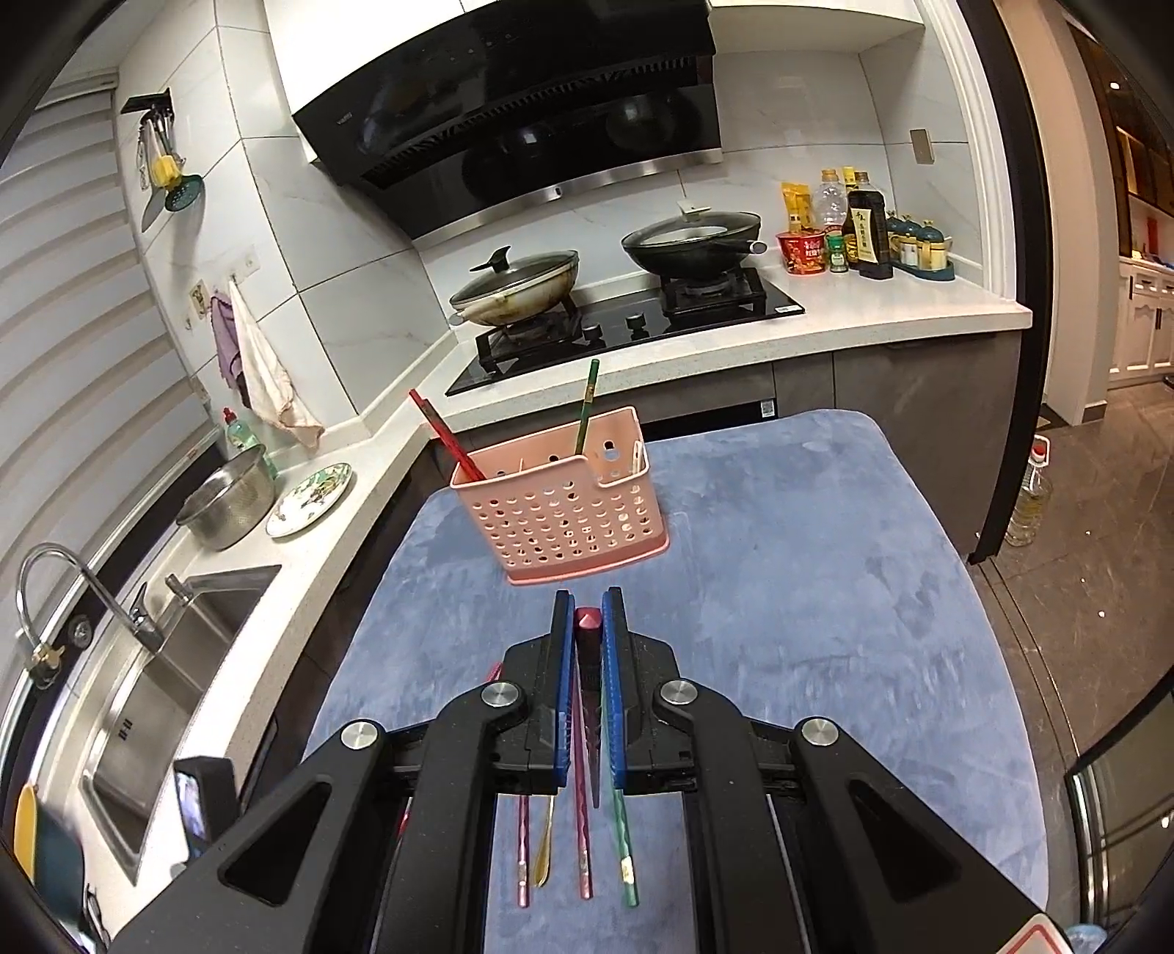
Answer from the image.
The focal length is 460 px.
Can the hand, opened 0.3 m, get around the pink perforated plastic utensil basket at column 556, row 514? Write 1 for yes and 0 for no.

1

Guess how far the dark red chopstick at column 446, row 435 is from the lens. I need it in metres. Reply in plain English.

Relative to the camera, the dark red chopstick at column 446, row 435 sits at a depth of 0.450 m.

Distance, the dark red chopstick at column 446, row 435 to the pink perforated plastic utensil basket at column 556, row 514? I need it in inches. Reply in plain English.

Between the dark red chopstick at column 446, row 435 and the pink perforated plastic utensil basket at column 556, row 514, the distance is 5.5 in.

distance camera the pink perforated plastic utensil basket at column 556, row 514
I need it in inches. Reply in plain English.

The distance from the camera to the pink perforated plastic utensil basket at column 556, row 514 is 17.2 in.

